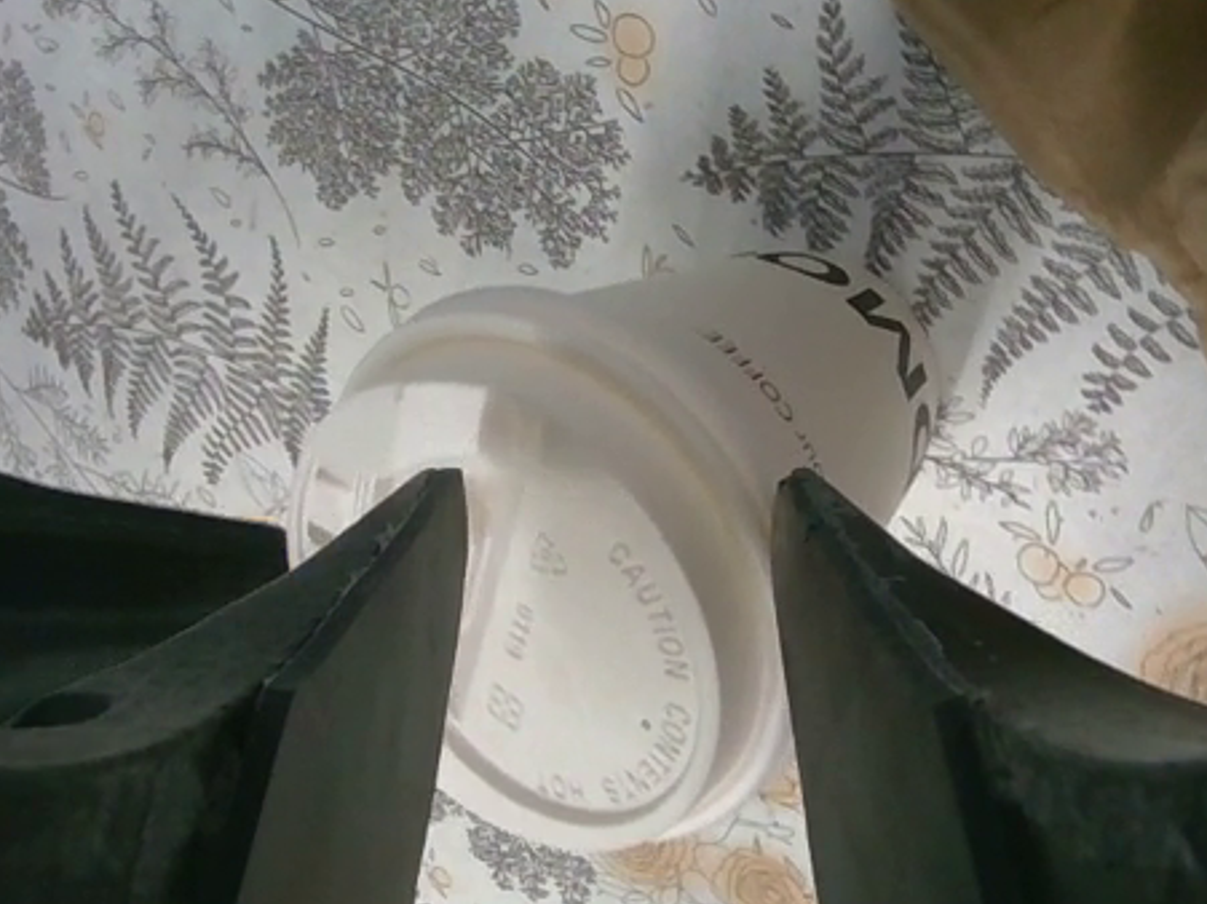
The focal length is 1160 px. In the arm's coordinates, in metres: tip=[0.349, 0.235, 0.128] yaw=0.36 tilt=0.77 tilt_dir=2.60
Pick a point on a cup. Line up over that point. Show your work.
Cup: at (622, 405)
Where the gripper would land: (624, 472)
Offset right in the picture ≈ -0.001 m
Offset up in the picture ≈ 0.008 m
Picture right, in the arm's axes = (cos(yaw), sin(yaw)) = (cos(0.36), sin(0.36)) = (0.936, 0.352)
Picture up, in the arm's axes = (-sin(yaw), cos(yaw)) = (-0.352, 0.936)
Move = offset right × picture right + offset up × picture up = -0.001 × (0.936, 0.352) + 0.008 × (-0.352, 0.936) = (-0.004, 0.007) m
Goal = tip + move = (0.349, 0.235) + (-0.004, 0.007) = (0.345, 0.242) m
Length of the move = √((-0.004)² + 0.007²) = 0.008 m
Lined up already (within 0.02 m)? 0.008 < 0.02, so yes
